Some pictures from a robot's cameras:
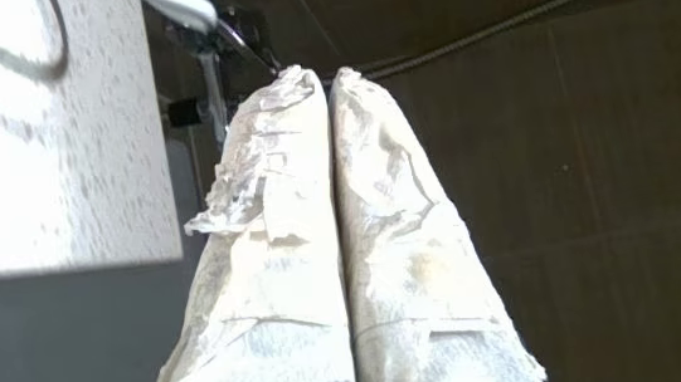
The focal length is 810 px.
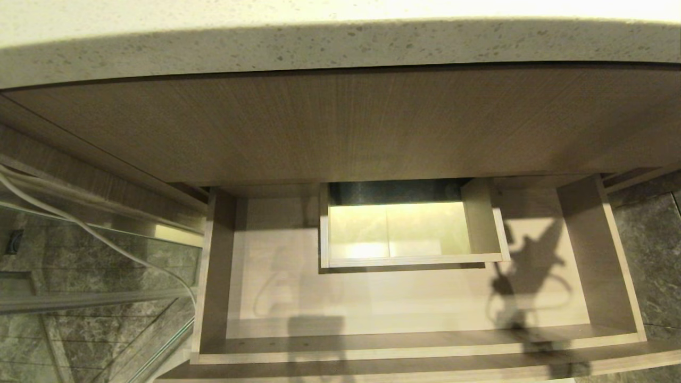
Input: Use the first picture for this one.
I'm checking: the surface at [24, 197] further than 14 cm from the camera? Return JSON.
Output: {"result": true}
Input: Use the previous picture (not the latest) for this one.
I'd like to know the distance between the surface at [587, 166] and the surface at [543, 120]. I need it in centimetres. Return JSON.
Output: {"result_cm": 8.1}
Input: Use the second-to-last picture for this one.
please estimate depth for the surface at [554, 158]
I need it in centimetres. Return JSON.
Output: {"result_cm": 111.2}
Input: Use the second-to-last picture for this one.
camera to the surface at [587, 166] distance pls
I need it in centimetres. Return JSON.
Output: {"result_cm": 110.8}
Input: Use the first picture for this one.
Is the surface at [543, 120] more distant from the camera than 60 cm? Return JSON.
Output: {"result": true}
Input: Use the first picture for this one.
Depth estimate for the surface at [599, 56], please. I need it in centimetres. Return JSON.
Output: {"result_cm": 111.2}
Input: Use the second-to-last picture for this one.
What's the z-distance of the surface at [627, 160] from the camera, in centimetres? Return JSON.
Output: {"result_cm": 110.4}
